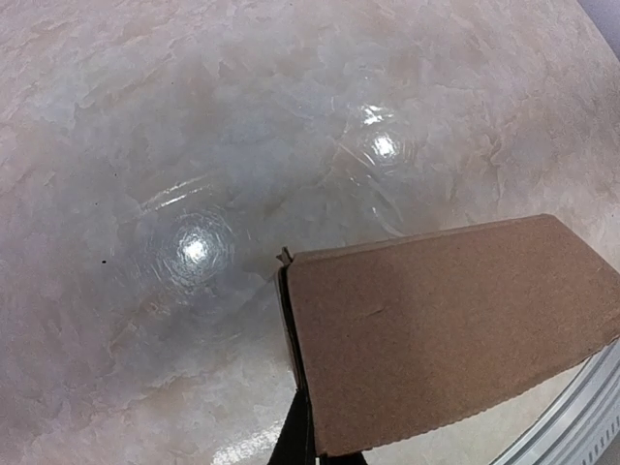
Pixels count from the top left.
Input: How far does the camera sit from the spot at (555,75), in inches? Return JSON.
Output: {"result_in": 10.7}
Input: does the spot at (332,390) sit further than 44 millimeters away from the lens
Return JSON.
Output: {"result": true}
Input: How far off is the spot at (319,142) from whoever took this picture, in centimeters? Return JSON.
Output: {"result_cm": 21.5}
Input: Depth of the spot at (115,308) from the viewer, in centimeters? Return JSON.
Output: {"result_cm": 18.0}
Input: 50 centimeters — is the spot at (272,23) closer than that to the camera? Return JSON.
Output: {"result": true}
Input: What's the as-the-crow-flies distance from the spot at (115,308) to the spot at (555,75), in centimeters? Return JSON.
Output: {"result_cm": 44.2}
